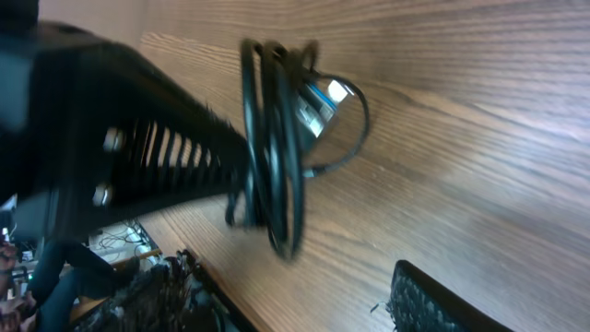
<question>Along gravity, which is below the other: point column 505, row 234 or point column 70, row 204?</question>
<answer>The one that's lower is point column 505, row 234.</answer>
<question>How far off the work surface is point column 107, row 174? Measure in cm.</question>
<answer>Point column 107, row 174 is 25.9 cm above the work surface.</answer>
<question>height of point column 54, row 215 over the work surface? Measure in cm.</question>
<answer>Point column 54, row 215 is 27.1 cm above the work surface.</answer>
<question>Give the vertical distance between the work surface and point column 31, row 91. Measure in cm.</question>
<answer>Measured up from the work surface, point column 31, row 91 is at 28.2 cm.</answer>
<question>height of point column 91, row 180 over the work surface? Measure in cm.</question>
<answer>Relative to the work surface, the height of point column 91, row 180 is 26.3 cm.</answer>
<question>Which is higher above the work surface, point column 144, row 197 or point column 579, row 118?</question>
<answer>Of point column 144, row 197 and point column 579, row 118, point column 144, row 197 is higher.</answer>
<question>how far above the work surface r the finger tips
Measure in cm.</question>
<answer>The tool tip's height over the work surface is 22.1 cm.</answer>
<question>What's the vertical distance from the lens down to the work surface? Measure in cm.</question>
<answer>The lens's height over the work surface is 29.3 cm.</answer>
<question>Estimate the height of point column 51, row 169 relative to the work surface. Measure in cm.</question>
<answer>Point column 51, row 169 is 27.4 cm above the work surface.</answer>
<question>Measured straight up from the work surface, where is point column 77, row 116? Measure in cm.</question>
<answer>Measured up from the work surface, point column 77, row 116 is at 27.0 cm.</answer>
